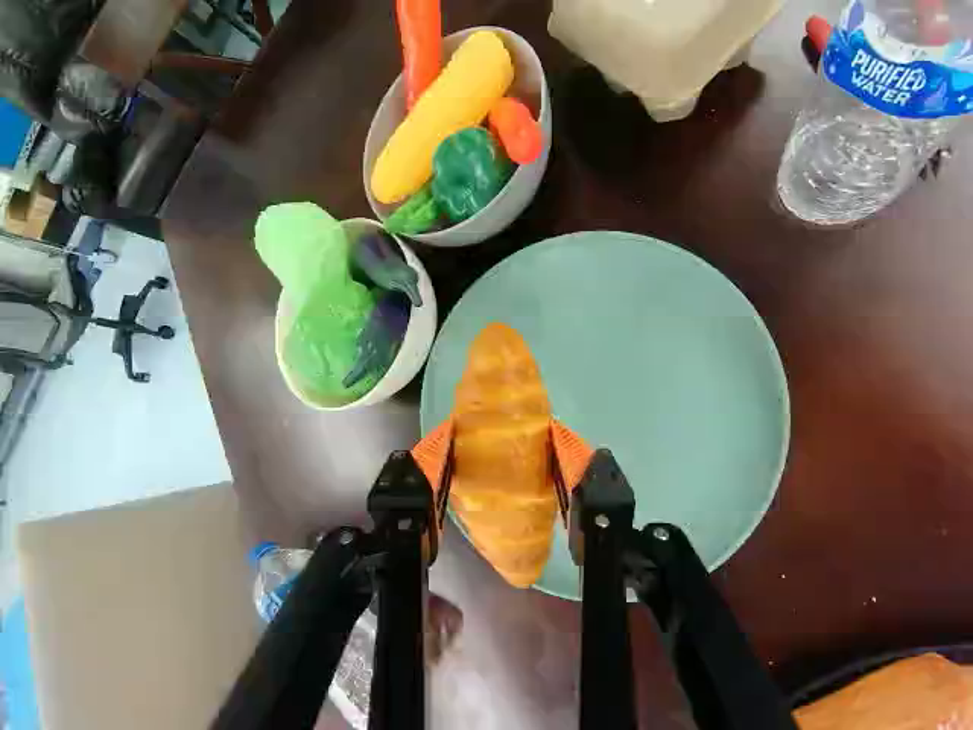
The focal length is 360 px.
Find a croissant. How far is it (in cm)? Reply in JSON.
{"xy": [502, 457], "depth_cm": 17.0}
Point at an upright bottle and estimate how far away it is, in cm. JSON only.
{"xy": [852, 160], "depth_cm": 16.7}
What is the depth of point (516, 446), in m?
0.169
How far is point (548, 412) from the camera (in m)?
0.177
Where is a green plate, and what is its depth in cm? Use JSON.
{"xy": [654, 396], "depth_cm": 24.1}
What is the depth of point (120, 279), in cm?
258.4
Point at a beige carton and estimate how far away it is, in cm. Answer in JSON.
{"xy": [654, 53], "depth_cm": 21.7}
